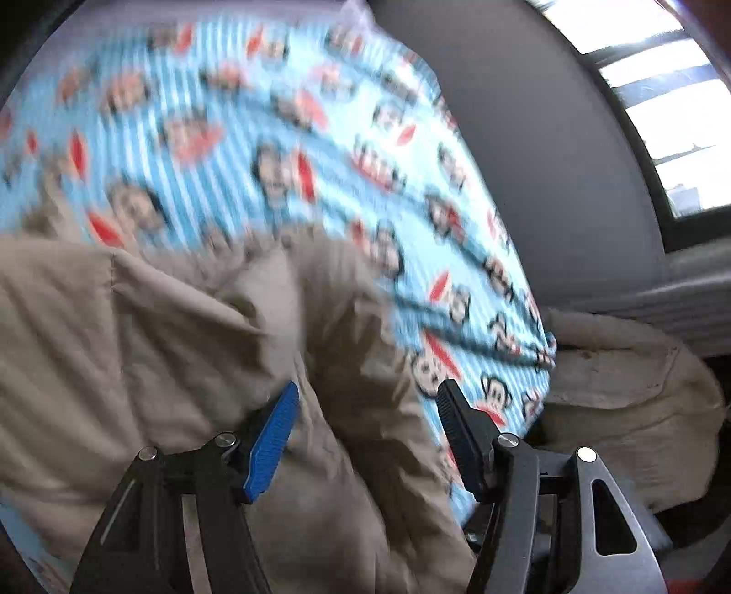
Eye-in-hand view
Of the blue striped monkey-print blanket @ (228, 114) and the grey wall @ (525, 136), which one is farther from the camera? The grey wall
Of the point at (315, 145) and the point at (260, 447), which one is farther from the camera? The point at (315, 145)
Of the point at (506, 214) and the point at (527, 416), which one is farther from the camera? The point at (506, 214)
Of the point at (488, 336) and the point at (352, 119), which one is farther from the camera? The point at (488, 336)
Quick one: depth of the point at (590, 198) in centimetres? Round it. About 61cm
